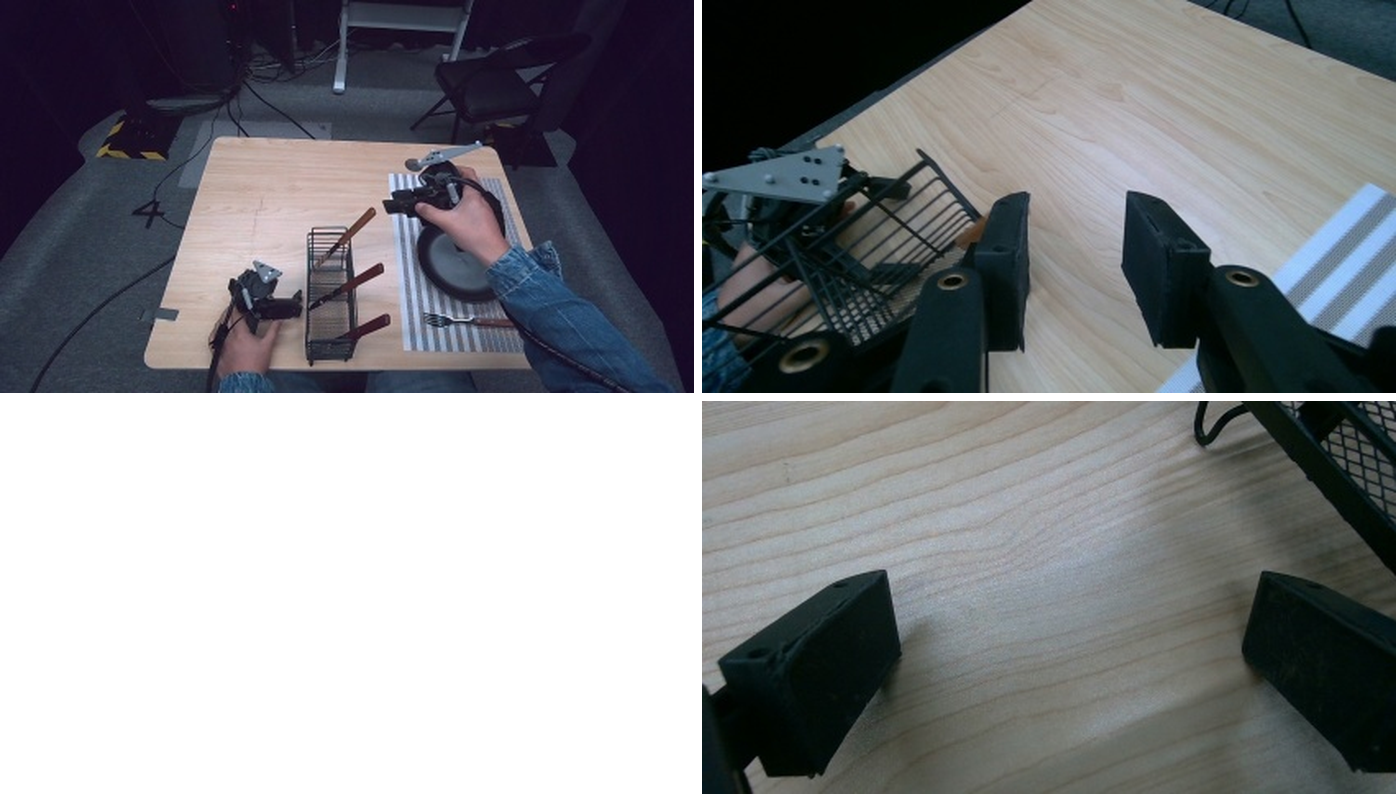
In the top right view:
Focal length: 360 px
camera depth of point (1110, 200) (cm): 33.6
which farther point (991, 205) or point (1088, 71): point (1088, 71)
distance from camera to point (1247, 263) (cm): 28.4
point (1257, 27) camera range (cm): 132.5
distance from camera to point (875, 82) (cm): 127.7
